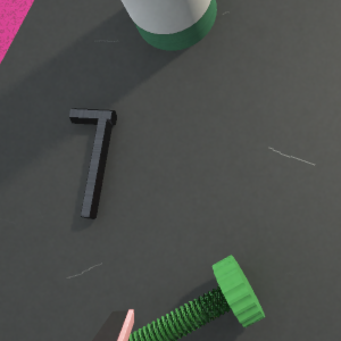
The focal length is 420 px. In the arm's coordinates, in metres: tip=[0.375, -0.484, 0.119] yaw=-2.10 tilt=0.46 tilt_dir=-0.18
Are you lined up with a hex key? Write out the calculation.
Hex key: at (98, 154)
Going straight down, the gripper lands at: (246, 309)
Offset right in the image ~ -0.072 m
Offset up in the image ~ 0.073 m
Image right, in the arm's axes = (cos(yaw), sin(yaw)) = (cos(-2.10), sin(-2.10)) = (-0.505, -0.863)
Image up, in the arm's axes = (-sin(yaw), cos(yaw)) = (0.863, -0.505)
Move = offset right * image right + offset up * image up = -0.072 * (-0.505, -0.863) + 0.073 * (0.863, -0.505) = (0.099, 0.025) m
New position = tip + move = (0.375, -0.484) + (0.099, 0.025) = (0.474, -0.459) m
Length of the move = sqrt(0.099**2 + 0.025**2) = 0.102 m
Lined up (within 0.02 m)? 0.102 >= 0.02, so no
